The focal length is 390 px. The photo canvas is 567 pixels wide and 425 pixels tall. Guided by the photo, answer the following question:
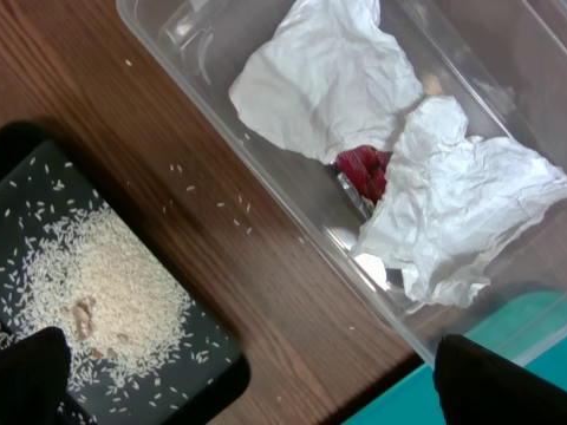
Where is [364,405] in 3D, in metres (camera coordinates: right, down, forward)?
(0.071, 0.170, 0.342)

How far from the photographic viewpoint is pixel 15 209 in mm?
309

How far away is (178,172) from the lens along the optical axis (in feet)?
1.043

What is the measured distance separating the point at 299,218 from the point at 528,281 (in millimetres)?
195

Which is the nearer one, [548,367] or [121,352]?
[121,352]

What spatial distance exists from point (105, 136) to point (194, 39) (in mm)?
109

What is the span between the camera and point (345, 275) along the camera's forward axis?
1.087ft

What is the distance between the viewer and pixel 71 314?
1.038ft

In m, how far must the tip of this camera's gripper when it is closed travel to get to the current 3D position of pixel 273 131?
0.226

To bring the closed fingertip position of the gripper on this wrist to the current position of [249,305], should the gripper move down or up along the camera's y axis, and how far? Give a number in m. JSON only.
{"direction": "down", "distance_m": 0.046}

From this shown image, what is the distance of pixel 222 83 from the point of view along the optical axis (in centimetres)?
31.1

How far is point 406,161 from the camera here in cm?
27.6

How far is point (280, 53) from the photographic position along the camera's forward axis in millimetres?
279

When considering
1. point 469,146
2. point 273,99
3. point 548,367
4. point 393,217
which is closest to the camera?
point 393,217

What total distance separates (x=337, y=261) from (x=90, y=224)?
212mm

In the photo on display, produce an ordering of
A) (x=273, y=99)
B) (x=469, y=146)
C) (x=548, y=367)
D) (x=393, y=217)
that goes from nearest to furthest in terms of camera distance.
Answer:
(x=393, y=217) → (x=273, y=99) → (x=469, y=146) → (x=548, y=367)

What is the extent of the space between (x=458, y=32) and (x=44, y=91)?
0.343 meters

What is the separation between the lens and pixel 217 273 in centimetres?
32.6

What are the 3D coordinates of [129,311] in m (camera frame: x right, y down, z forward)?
(-0.131, 0.084, 0.315)

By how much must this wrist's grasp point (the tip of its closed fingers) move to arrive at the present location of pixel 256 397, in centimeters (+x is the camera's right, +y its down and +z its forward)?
(-1.5, 12.9, 24.1)

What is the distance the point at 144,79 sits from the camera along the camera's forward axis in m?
0.311

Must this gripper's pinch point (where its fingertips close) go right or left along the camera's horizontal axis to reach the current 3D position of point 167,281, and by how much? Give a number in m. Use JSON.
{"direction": "left", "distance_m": 0.091}

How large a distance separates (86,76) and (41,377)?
29.6 cm

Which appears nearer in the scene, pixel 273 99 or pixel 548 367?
pixel 273 99

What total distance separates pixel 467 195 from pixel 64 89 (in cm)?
34.1

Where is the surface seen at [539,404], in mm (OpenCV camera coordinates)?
(42, 32, 66)

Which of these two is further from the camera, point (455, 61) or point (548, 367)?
point (548, 367)
